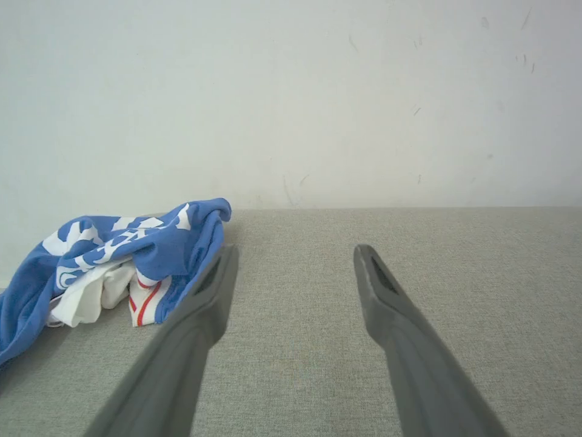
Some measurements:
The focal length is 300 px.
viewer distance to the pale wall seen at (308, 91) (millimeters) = 515
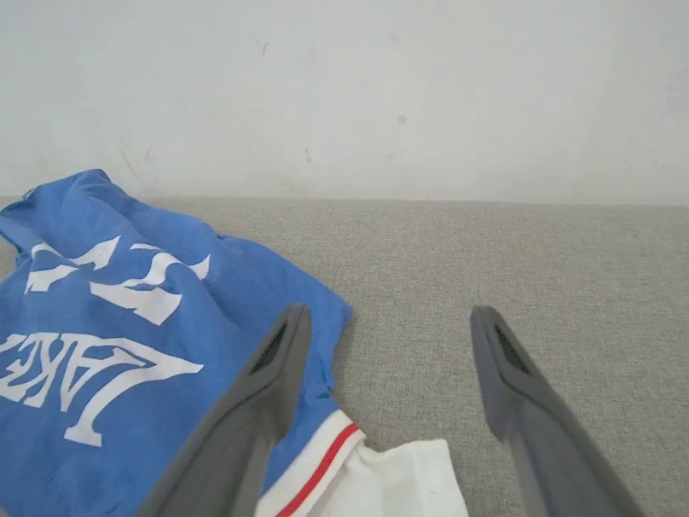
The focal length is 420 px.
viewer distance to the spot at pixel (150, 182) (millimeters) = 655
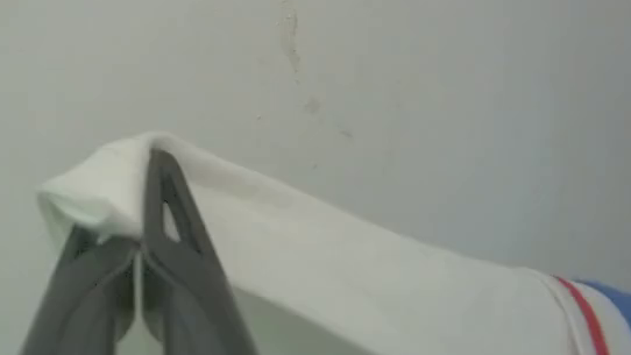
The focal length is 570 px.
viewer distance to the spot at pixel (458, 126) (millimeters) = 677
